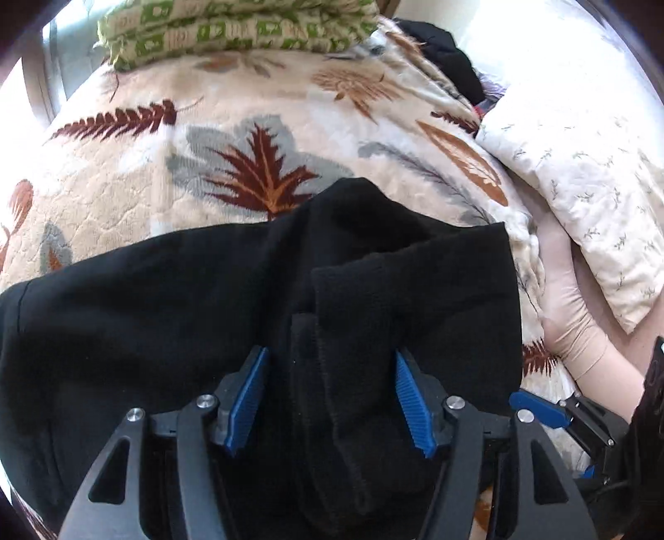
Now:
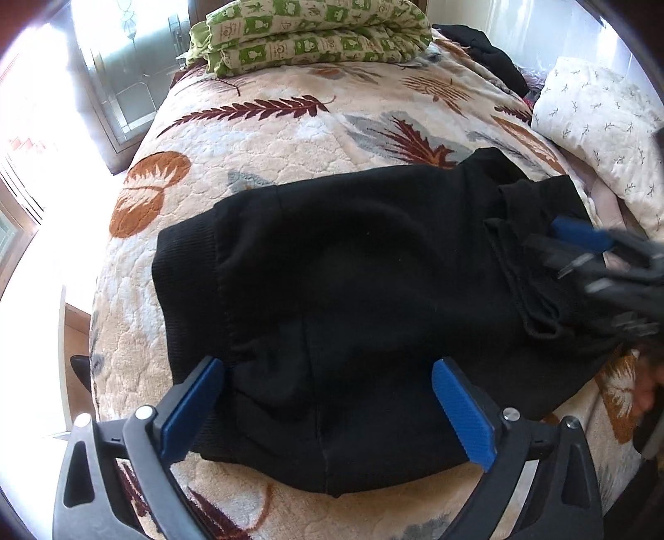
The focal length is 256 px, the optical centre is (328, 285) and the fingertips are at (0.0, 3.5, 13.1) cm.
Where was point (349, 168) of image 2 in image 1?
[138, 220]
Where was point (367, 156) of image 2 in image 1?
[172, 198]
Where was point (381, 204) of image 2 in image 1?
[105, 316]
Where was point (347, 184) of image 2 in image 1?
[74, 287]
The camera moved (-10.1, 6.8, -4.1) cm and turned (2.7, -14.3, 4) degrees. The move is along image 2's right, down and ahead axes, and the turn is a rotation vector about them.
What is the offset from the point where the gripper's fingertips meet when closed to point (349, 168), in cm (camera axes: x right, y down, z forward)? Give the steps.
Same point in image 1: (138, 220)
Lens distortion: too large to triangulate
Depth ≈ 18.8 cm
Right of the camera ≈ 1.7 cm
Down from the camera ≈ -9.3 cm
Offset = (right, down, depth) - fingertips = (1.7, -9.3, 18.8) - (0.0, 3.5, 13.1) = (1.7, -12.8, 5.7) cm
Between the fingers? no
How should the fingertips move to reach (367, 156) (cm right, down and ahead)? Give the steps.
Same point in image 1: (172, 198)
Lens distortion: too large to triangulate
Depth ≈ 19.9 cm
Right of the camera ≈ 3.4 cm
Down from the camera ≈ -11.1 cm
Offset = (right, down, depth) - fingertips = (3.4, -11.1, 19.9) - (0.0, 3.5, 13.1) = (3.4, -14.6, 6.8) cm
Between the fingers? no
